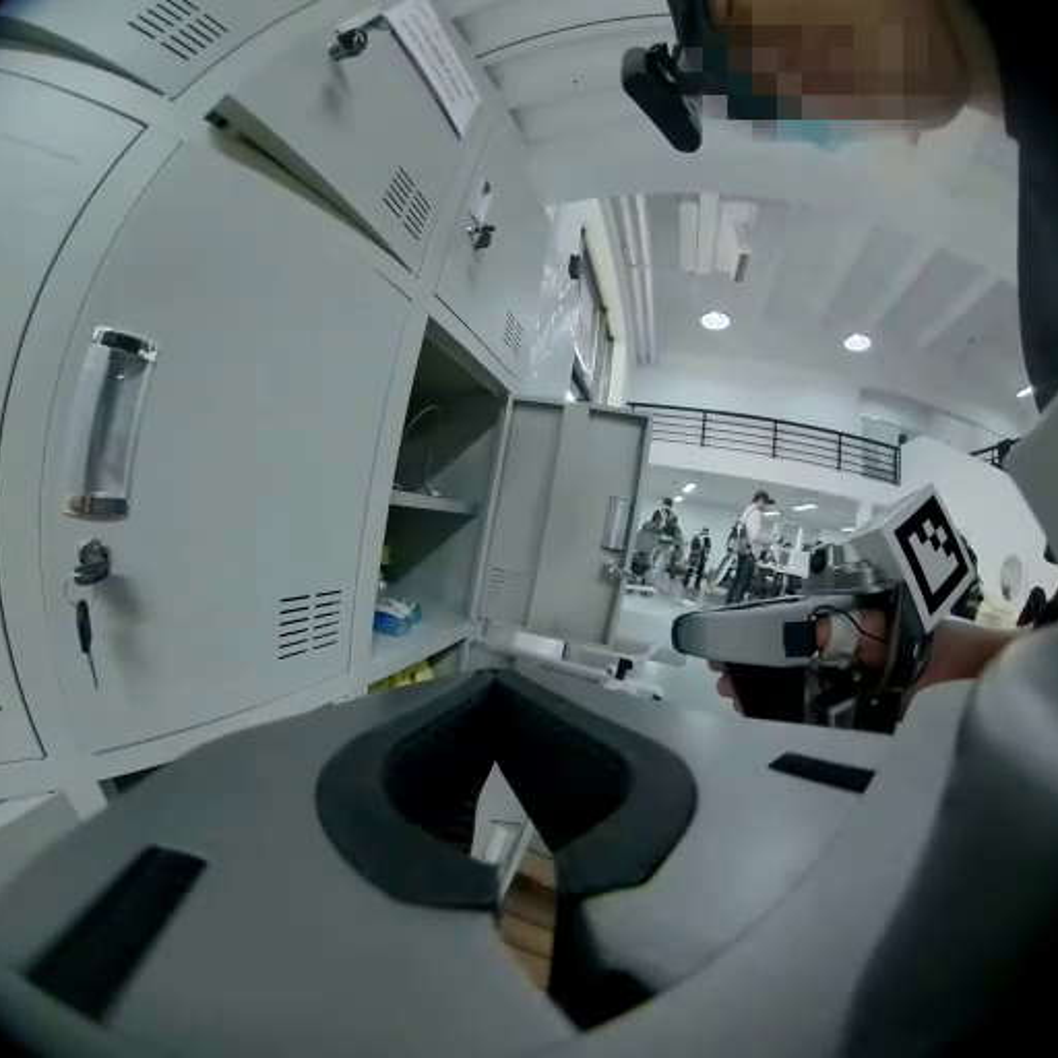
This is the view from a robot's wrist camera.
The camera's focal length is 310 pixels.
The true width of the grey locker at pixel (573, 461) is 25.2 cm.
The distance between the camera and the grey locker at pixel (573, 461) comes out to 52.9 cm.
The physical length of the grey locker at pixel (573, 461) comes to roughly 41.9 cm.
